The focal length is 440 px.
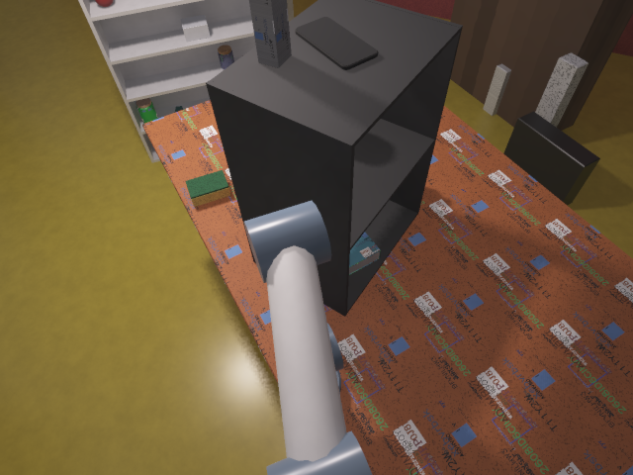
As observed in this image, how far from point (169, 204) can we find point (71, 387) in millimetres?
960

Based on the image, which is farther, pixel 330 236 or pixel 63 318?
pixel 63 318

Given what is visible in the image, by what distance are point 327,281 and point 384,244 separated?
0.25 meters

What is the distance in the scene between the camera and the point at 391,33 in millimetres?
795

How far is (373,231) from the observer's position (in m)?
1.18

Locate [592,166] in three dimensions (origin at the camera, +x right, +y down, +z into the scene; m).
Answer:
(1.237, -0.316, 1.990)

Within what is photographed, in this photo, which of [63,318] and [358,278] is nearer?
[358,278]

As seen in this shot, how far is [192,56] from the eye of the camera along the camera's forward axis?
2266 mm

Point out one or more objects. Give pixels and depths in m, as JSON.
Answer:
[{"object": "phone", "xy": [336, 43], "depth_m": 0.767}, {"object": "sponge", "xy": [208, 188], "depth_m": 1.253}]

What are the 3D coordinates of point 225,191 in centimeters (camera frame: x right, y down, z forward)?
(-26.0, -13.1, 126.6)

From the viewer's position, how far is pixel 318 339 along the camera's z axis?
516mm

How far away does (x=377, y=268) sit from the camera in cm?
111.4

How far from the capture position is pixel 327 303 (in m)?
1.05

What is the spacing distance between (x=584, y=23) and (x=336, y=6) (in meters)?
1.65

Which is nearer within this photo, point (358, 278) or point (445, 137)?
point (358, 278)

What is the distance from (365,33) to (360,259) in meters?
0.51

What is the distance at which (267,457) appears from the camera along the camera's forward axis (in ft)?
5.15

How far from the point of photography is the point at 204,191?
1.25 metres
